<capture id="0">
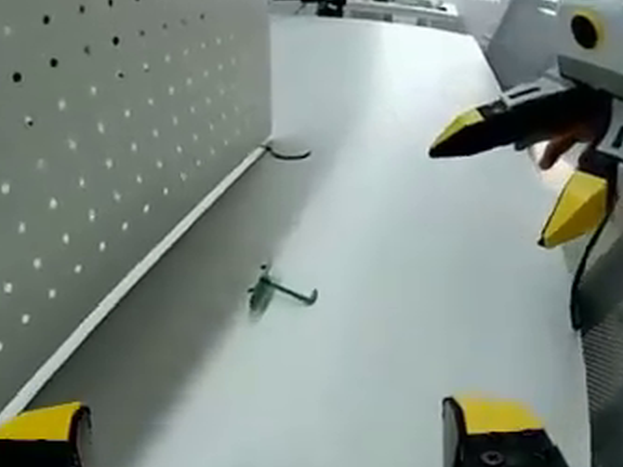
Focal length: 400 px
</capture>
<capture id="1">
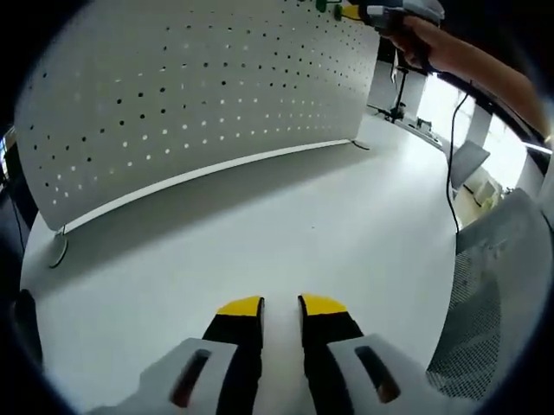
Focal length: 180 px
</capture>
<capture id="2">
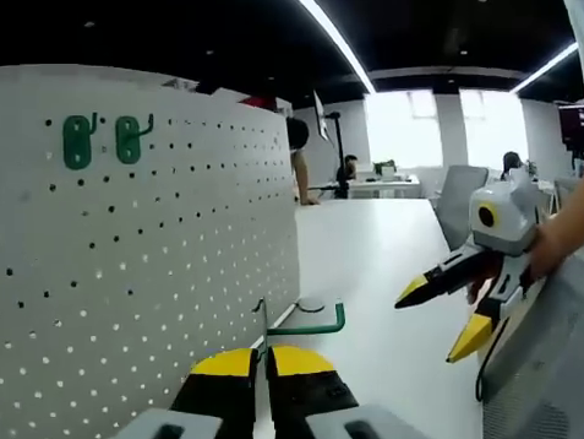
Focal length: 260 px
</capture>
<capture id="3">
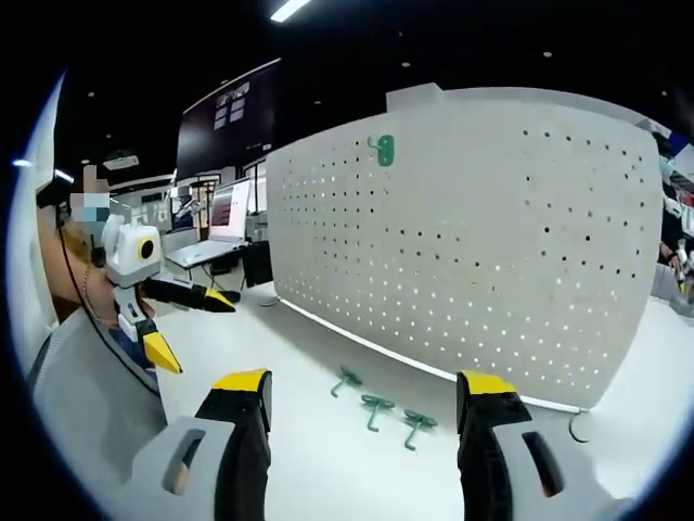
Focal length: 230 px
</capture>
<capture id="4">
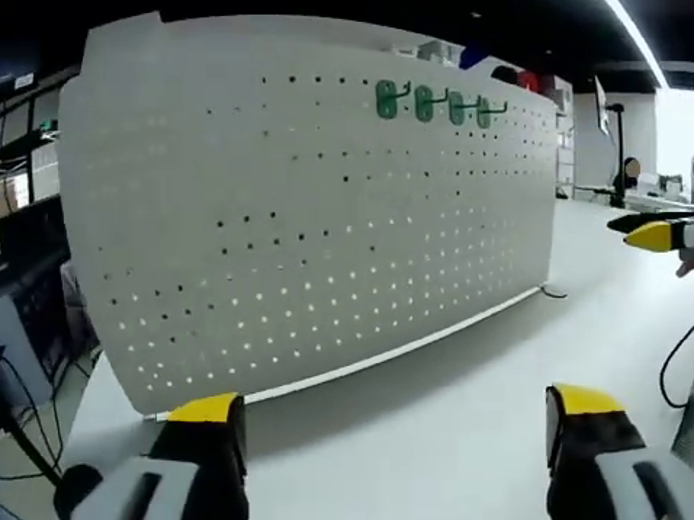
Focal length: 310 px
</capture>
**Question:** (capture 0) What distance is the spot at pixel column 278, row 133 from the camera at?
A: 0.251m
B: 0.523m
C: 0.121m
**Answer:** B: 0.523m

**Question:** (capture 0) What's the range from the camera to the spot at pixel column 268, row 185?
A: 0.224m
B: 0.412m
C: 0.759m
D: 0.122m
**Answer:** B: 0.412m

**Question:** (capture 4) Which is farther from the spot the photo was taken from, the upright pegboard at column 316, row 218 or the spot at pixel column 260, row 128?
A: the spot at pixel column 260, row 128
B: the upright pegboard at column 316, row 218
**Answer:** B: the upright pegboard at column 316, row 218

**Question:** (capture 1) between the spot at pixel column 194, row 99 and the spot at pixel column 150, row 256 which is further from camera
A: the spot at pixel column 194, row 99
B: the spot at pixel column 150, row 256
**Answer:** A: the spot at pixel column 194, row 99

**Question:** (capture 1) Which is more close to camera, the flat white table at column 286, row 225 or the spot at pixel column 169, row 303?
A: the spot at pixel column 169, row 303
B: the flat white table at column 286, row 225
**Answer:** A: the spot at pixel column 169, row 303

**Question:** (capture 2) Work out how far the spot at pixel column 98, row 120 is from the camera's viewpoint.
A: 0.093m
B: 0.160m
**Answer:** B: 0.160m

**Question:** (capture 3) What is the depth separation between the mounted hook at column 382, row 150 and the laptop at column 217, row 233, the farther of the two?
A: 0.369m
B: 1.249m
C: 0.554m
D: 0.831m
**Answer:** C: 0.554m

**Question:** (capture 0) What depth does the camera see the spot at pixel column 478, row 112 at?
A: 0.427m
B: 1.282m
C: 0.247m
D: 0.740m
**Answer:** C: 0.247m

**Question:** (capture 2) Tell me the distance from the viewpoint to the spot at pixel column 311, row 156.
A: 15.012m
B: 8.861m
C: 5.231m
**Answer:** C: 5.231m

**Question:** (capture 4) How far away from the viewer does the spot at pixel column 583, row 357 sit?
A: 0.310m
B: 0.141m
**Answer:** A: 0.310m

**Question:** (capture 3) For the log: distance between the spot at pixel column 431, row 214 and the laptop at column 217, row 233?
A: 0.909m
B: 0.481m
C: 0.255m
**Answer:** A: 0.909m

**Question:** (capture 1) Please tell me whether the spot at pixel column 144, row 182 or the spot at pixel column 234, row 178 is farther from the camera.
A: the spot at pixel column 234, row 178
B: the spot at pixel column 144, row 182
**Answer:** A: the spot at pixel column 234, row 178

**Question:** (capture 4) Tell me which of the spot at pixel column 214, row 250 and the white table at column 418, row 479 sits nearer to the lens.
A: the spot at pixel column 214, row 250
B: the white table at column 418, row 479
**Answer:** B: the white table at column 418, row 479

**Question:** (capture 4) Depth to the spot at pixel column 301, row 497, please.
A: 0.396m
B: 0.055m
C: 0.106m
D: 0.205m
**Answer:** D: 0.205m

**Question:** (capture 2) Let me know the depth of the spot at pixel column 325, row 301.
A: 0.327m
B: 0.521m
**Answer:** B: 0.521m

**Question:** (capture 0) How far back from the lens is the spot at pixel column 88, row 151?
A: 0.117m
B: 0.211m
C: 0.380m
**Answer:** B: 0.211m

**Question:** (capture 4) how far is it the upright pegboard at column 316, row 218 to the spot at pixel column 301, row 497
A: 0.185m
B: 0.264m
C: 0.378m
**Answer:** B: 0.264m

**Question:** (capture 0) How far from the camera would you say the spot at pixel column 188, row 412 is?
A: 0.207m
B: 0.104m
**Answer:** A: 0.207m

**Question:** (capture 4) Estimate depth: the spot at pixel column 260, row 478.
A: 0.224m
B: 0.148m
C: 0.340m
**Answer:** A: 0.224m

